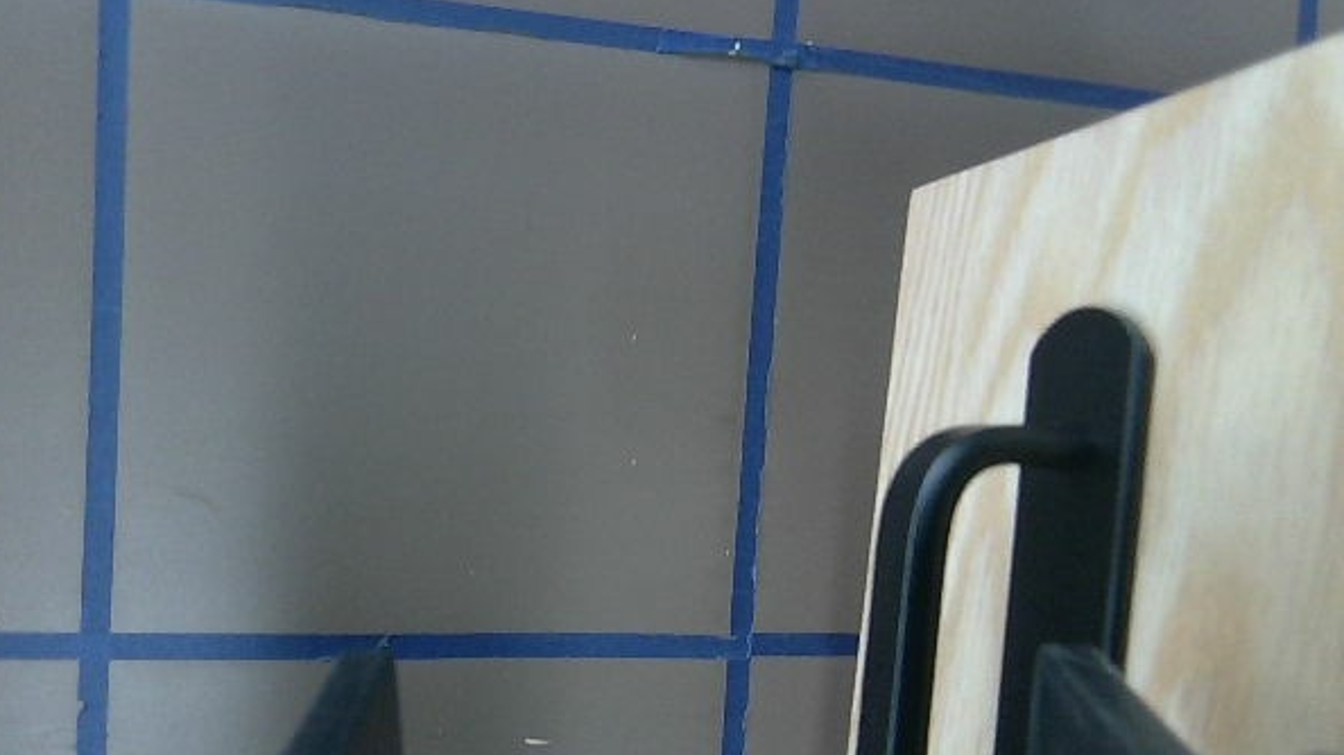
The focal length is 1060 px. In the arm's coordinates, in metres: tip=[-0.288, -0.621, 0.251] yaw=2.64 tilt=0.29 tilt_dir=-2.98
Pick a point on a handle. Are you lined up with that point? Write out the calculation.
Handle: at (915, 744)
Where the gripper would land: (534, 510)
Error right in the image ≈ 0.039 m
Error up in the image ≈ -0.016 m
Image right, in the arm's axes = (cos(yaw), sin(yaw)) = (cos(2.64), sin(2.64)) = (-0.877, 0.481)
Image up, in the arm's axes = (-sin(yaw), cos(yaw)) = (-0.481, -0.877)
Move = error right * image right + error up * image up = 0.039 * (-0.877, 0.481) + (-0.016) * (-0.481, -0.877) = (-0.027, 0.033) m
New position = tip + move = (-0.288, -0.621) + (-0.027, 0.033) = (-0.315, -0.588) m
Distance to move = sqrt((-0.027)^2 + 0.033^2) = 0.043 m
Lined up (within 0.02 m)? 0.043 >= 0.02, so no
